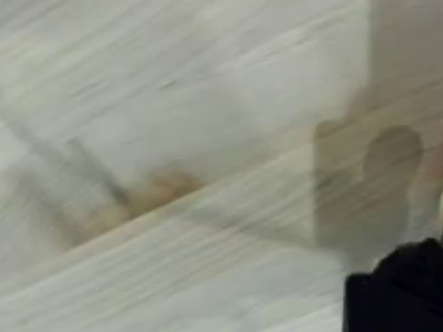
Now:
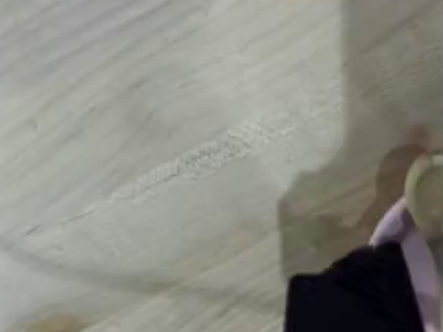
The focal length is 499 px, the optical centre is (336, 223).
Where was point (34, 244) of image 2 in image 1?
[169, 99]
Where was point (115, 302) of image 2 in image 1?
[231, 164]
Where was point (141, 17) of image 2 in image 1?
out of view
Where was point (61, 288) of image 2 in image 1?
[185, 145]
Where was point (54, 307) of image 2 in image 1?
[177, 164]
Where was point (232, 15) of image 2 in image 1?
out of view
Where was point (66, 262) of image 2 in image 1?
[194, 120]
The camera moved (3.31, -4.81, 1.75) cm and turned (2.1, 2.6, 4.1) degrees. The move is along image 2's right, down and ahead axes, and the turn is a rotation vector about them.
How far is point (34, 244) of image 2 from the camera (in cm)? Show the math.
In image 1: (169, 99)
Lens distortion: small
Corrected for the turn = (169, 99) rotated by (-2.1, -2.6, -4.1) degrees = (137, 129)
Parallax in y = 129 - 244 = -115 px
Pixels from centre = 129 - 223 = -94 px
Depth = (focal length · move down - pixels from centre · move ahead) / parallax = (499 · (-4.81) - (-94) · 1.75) / (-115) = (-2400.19 - (-164.5)) / (-115) = -2235.69 / (-115) = 19.4 cm
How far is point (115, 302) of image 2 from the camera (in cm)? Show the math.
In image 1: (231, 164)
Lens distortion: small
Corrected for the turn = (231, 164) rotated by (-2.1, -2.6, -4.1) degrees = (204, 190)
Parallax in y = 190 - 302 = -112 px
Pixels from centre = 190 - 223 = -33 px
Depth = (focal length · move down - pixels from centre · move ahead) / parallax = (499 · (-4.81) - (-33) · 1.75) / (-112) = (-2400.19 - (-57.75)) / (-112) = -2342.44 / (-112) = 20.9 cm
